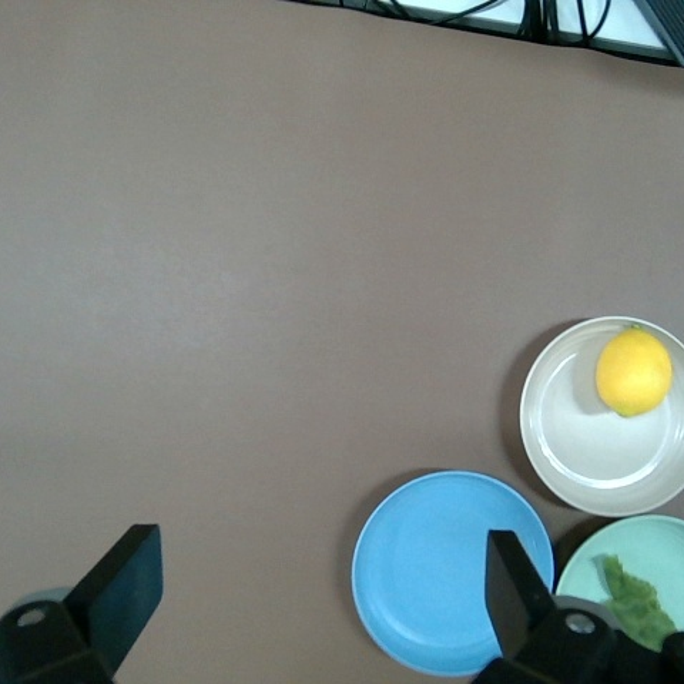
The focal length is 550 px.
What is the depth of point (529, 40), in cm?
58.7
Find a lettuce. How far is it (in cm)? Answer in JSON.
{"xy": [639, 600], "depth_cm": 55.0}
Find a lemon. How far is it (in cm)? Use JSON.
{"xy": [633, 369], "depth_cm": 51.1}
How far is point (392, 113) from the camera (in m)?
0.569
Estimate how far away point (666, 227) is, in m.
0.582
